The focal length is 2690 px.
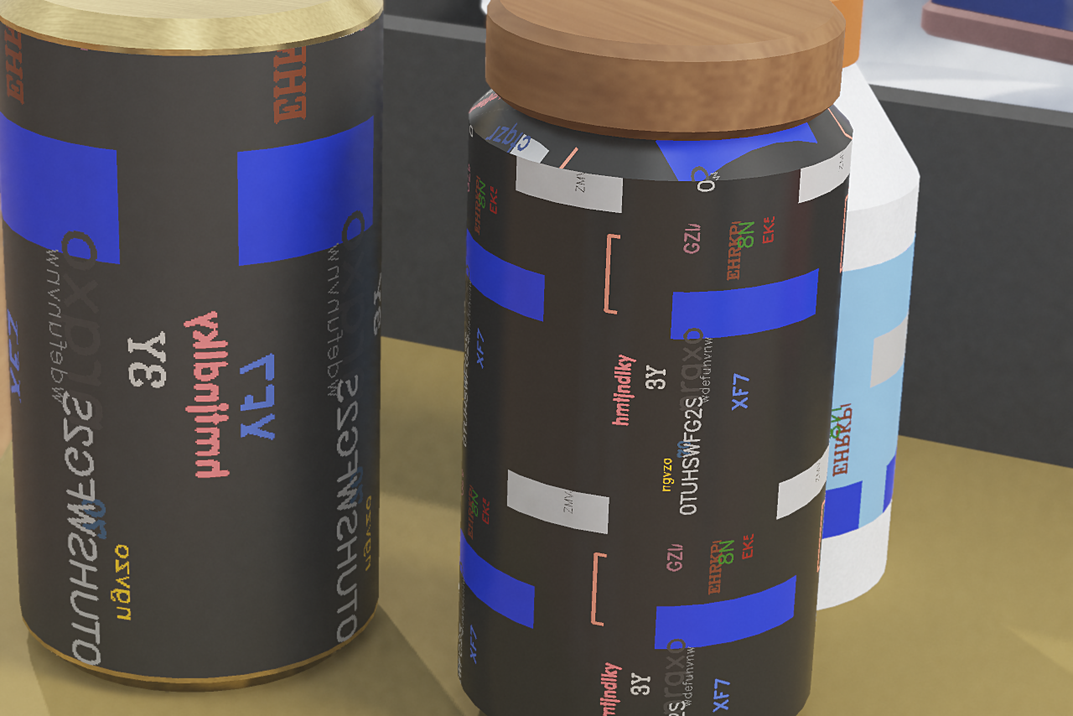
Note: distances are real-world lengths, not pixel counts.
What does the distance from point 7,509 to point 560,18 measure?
186 mm

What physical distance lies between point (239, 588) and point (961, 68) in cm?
44.3

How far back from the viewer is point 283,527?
0.464 m

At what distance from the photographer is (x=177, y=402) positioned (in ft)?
1.473

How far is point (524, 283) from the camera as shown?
0.423 meters

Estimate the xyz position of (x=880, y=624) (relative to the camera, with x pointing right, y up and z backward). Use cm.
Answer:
(6.5, -5.0, -50.6)

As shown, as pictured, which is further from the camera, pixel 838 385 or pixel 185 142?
pixel 838 385

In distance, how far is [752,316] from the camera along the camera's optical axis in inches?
16.52

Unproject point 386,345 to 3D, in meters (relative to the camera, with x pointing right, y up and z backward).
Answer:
(-0.035, 0.003, -0.631)

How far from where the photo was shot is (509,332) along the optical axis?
429mm

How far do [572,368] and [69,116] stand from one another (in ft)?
0.301

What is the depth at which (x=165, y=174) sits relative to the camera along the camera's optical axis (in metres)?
0.434

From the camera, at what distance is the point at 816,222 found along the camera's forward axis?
0.422 metres

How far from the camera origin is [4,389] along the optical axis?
7.942 ft

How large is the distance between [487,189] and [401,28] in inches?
7.46

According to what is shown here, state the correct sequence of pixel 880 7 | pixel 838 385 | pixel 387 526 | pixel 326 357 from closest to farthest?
pixel 326 357
pixel 838 385
pixel 387 526
pixel 880 7

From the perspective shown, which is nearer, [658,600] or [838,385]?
[658,600]
